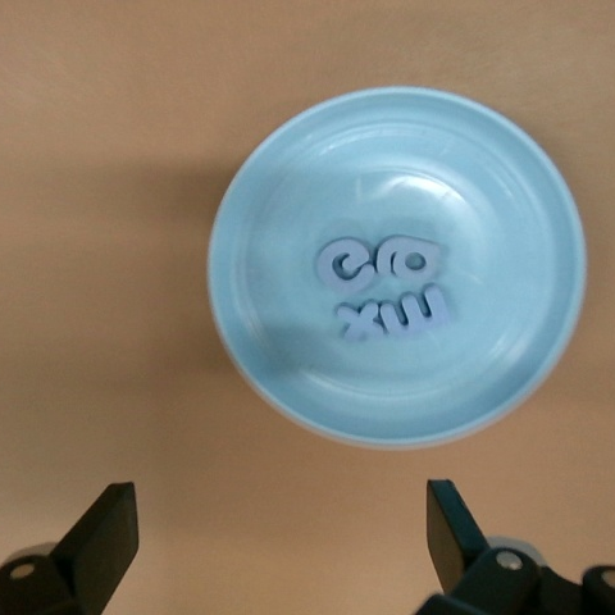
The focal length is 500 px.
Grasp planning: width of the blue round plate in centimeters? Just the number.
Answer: 19.7
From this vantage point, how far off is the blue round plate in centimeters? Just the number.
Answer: 27.3
